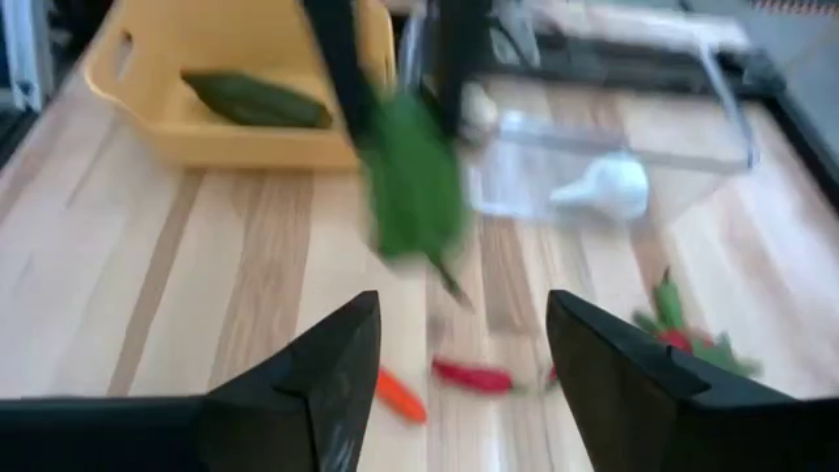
Query: how much do we translate the arm in the plane normal to the approach direction to target the red chilli at (481,379)
In centimetres, please. Return JSON. Count right and up as positive.
Result: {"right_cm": 2.6, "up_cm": -12.3}
Query: How far forward is the red chilli at (481,379), measured from the fingertips along where the gripper points, in centimetres? Return JSON.
Result: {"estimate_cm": 12.5}
